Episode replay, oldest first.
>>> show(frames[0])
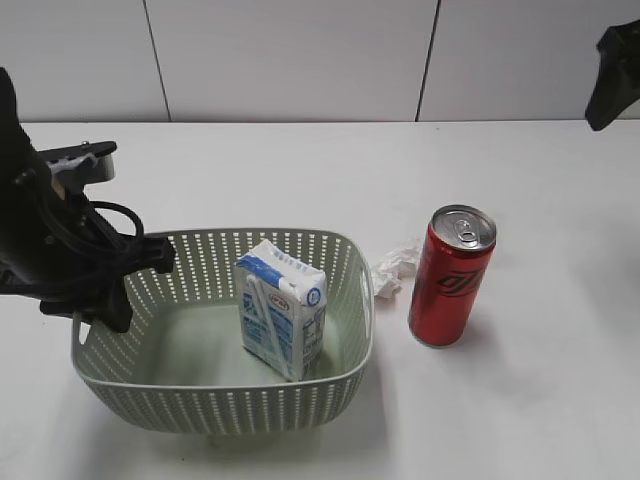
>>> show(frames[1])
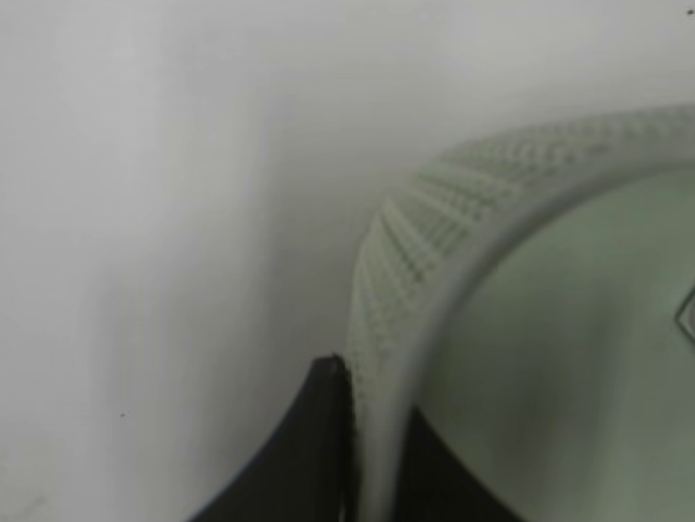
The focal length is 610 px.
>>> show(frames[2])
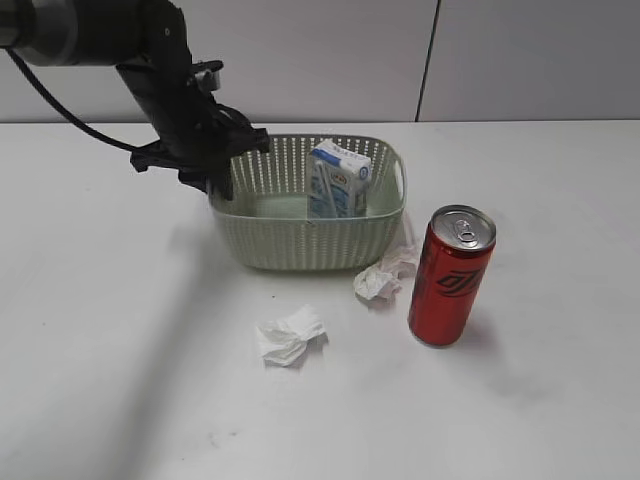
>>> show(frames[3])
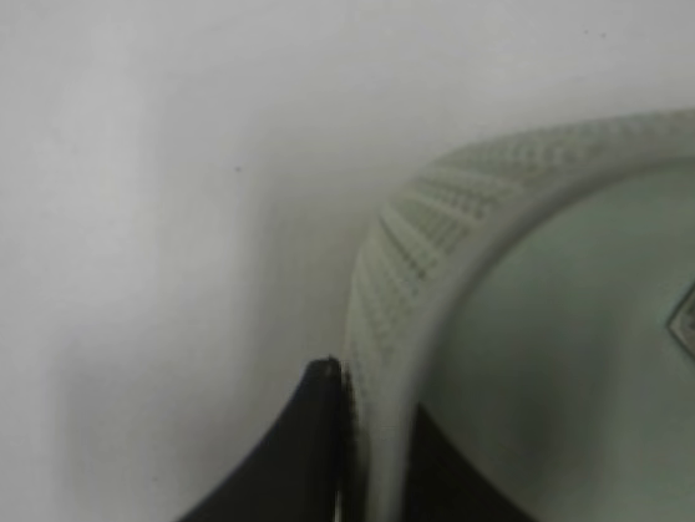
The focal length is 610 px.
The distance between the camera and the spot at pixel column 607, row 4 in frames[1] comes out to 0.19 m.
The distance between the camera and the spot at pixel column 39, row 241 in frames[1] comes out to 0.18 m.
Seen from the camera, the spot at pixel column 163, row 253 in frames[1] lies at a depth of 0.19 m.
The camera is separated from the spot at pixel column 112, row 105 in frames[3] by 0.16 m.
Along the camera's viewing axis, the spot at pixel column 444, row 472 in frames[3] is 0.08 m out.
